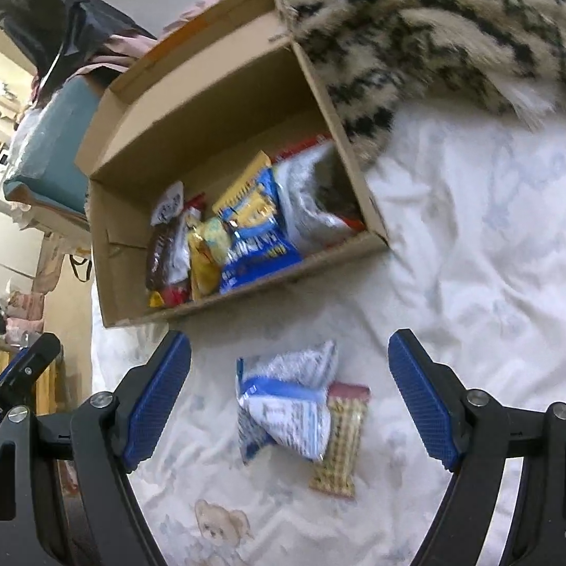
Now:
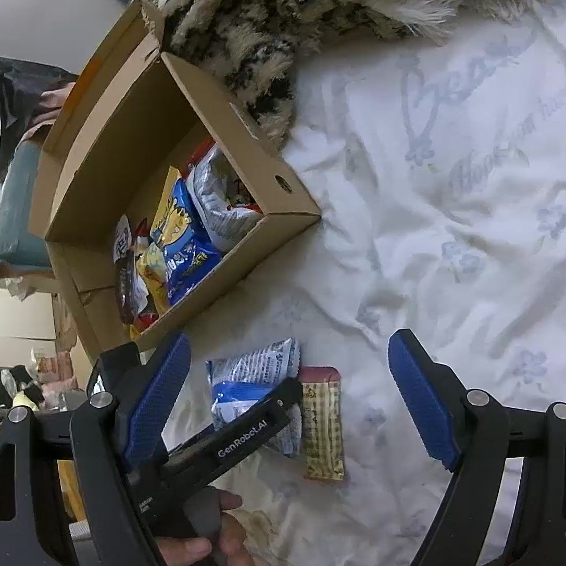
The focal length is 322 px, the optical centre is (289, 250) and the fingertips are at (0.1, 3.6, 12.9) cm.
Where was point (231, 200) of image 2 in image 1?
[317, 204]
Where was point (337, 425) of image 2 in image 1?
[357, 442]
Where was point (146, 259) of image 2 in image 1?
[203, 233]
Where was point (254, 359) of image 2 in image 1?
[292, 357]
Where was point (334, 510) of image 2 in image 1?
[325, 523]
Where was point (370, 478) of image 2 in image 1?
[371, 498]
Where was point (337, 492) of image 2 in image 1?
[335, 506]
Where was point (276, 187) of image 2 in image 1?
[372, 208]
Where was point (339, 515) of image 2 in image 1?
[329, 529]
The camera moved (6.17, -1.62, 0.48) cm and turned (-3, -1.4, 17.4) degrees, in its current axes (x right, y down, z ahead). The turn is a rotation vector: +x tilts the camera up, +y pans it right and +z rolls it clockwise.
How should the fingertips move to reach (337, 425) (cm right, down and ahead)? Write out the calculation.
Same point in image 1: (357, 442)
Lens distortion: too large to triangulate
Depth ≈ 21.2 cm
Right of the camera ≈ 3.6 cm
Down from the camera ≈ 13.0 cm
Offset = (right, down, depth) - fingertips = (3.6, 13.0, 21.2) - (0.1, 3.6, 12.9) = (3.5, 9.4, 8.3) cm
Between the fingers? no
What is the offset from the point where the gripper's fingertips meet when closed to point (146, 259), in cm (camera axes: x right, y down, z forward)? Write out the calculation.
Same point in image 1: (203, 233)
Lens distortion: too large to triangulate
Depth ≈ 28.8 cm
Right of the camera ≈ -13.8 cm
Down from the camera ≈ 0.8 cm
Offset = (right, down, depth) - fingertips = (-13.8, 0.8, 28.8) - (0.1, 3.6, 12.9) = (-13.9, -2.8, 15.9) cm
Between the fingers? no
